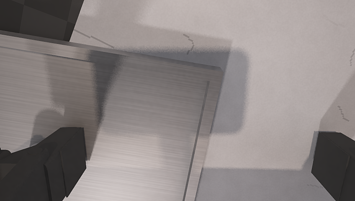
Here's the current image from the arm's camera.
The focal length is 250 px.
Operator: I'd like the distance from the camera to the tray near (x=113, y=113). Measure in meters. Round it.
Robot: 0.12m.
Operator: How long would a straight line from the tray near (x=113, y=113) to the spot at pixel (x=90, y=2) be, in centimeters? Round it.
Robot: 5cm.
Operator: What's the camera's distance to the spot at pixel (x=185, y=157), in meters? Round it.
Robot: 0.12m.
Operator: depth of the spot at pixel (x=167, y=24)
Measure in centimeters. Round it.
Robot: 11cm.
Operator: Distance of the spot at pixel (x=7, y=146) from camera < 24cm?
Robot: Yes.
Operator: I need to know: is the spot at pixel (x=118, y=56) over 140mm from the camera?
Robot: No.
